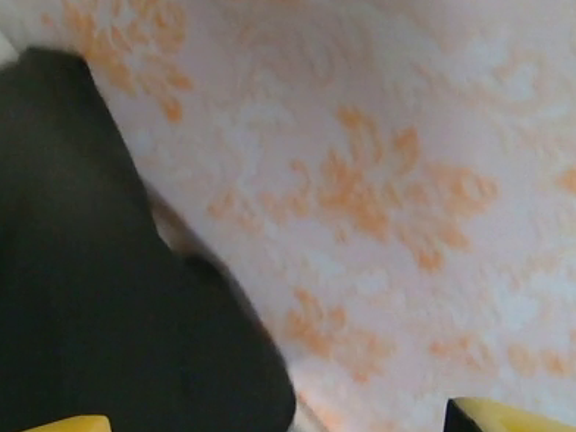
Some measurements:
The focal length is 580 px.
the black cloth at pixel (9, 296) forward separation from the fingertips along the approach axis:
7.5 cm
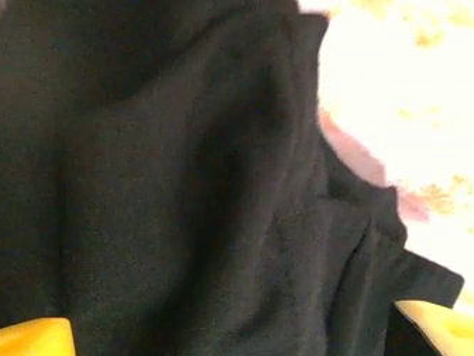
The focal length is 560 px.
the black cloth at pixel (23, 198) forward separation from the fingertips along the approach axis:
1.1 cm
